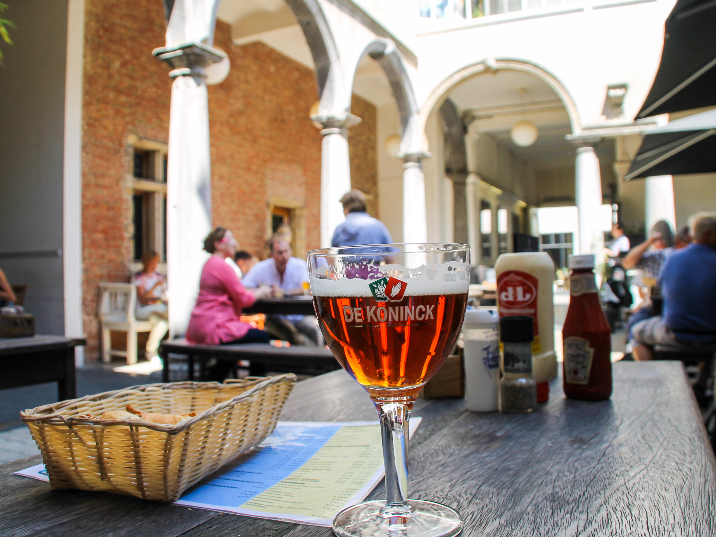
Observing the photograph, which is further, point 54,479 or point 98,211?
point 98,211

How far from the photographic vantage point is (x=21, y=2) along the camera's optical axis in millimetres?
6160

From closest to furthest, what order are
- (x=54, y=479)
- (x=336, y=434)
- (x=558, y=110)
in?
(x=54, y=479)
(x=336, y=434)
(x=558, y=110)

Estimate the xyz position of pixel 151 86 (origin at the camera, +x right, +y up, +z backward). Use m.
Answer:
(-2.46, 2.16, -6.64)

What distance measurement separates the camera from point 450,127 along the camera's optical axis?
1172 cm

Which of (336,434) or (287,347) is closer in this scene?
(336,434)

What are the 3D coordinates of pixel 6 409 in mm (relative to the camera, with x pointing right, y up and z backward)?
(-2512, -1011, -3986)

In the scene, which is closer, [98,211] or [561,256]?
[98,211]

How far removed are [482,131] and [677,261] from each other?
412 inches

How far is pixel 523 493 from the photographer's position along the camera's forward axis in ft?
1.81

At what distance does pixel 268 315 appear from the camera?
15.5 feet

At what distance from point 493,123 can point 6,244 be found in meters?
9.78

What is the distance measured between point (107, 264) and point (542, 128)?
10867mm

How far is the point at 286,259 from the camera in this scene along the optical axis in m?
4.92

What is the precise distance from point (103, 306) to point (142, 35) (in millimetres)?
3183

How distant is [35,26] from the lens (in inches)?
237

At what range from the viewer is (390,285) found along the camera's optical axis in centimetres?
46

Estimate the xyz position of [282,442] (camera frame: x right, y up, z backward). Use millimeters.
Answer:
(-101, -234, -752)

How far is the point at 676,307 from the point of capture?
10.4ft

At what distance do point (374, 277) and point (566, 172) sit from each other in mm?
21195

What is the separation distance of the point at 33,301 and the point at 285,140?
4639 mm

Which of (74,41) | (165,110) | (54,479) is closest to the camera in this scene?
(54,479)

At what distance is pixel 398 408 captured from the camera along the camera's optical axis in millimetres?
452
